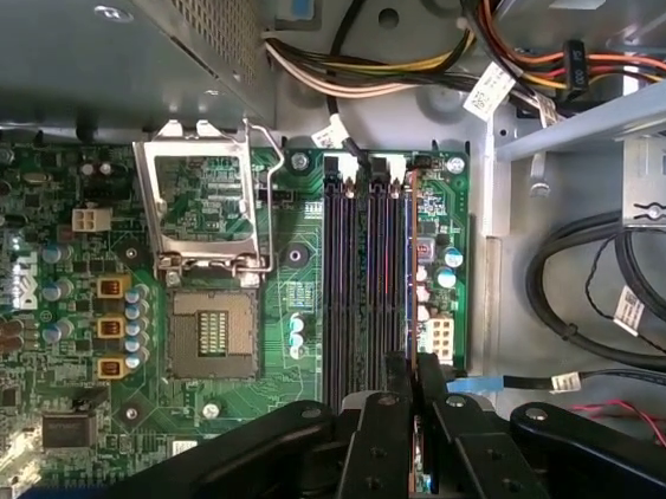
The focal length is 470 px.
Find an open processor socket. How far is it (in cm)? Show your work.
Pixel: (212, 335)
Edge pixels: (168, 335), (257, 335)
Span in pixels = 257 - 168 = 89 px
True span: about 4.1 cm
Distance from the camera = focal length * true span / span in pixels = 470 * 4.1 / 89 = 21.7 cm
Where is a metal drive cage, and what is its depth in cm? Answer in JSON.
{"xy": [614, 4], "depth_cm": 16.5}
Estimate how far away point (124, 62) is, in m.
0.116
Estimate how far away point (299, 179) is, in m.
0.216
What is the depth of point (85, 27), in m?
0.093
